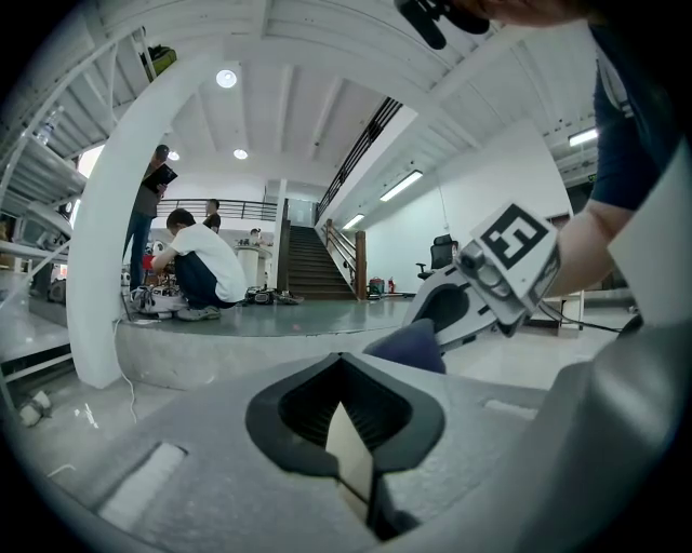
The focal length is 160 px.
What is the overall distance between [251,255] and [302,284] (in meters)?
1.10

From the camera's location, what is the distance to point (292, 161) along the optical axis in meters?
6.02

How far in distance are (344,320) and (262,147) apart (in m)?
7.59

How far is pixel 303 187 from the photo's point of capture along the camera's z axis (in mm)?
6546

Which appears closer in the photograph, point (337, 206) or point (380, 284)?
point (380, 284)

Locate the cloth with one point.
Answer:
(406, 346)

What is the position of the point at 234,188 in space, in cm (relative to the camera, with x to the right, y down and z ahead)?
(-448.3, -348.9, 545.2)

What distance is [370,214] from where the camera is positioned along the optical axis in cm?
498.9

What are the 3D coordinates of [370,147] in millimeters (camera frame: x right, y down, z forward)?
(478, -2339, 2547)

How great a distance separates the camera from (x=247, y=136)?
4479 mm

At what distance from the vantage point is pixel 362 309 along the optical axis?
172.7 centimetres

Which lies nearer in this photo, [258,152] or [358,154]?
[358,154]

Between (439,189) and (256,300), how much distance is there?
139.13 inches

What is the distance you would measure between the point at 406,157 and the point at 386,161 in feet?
1.54

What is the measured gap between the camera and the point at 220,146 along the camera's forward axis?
4559mm

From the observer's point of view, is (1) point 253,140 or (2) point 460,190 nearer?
(2) point 460,190

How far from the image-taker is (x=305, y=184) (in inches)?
255.75

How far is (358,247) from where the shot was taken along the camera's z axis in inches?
116.32
